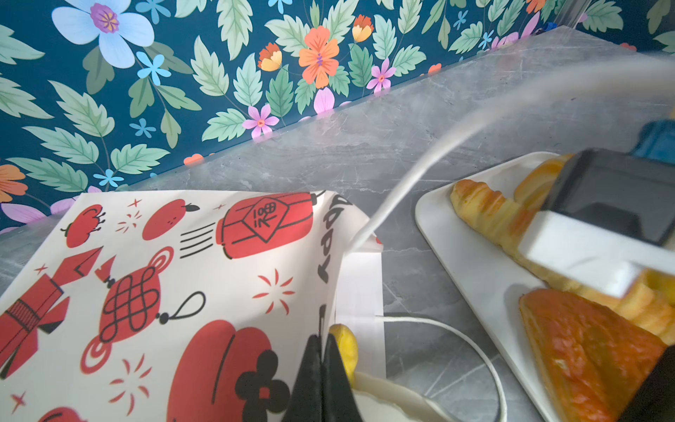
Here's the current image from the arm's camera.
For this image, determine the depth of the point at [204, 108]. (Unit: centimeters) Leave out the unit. 36.5
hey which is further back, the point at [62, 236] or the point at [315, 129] point at [315, 129]
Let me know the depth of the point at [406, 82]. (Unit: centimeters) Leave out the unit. 46.7
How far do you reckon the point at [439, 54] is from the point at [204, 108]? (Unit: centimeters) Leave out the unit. 45.7
